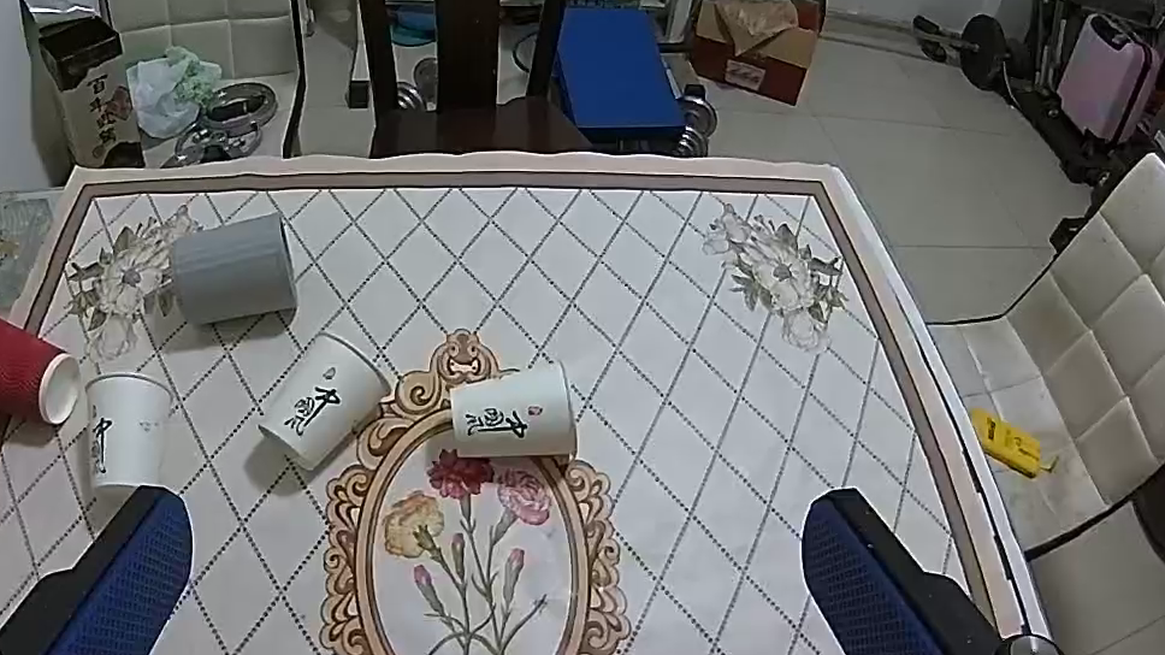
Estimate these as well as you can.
<question>Were the wrist camera rolled upside down about its lens axis, would the white paper cup at (524,412) show up to the left or right of the smaller white cup at (129,407)?</question>
<answer>left</answer>
<question>If this photo were printed mirror-reversed across a two-page spread, which page would the smaller white cup at (129,407) be on, right or left?</question>
<answer>right</answer>
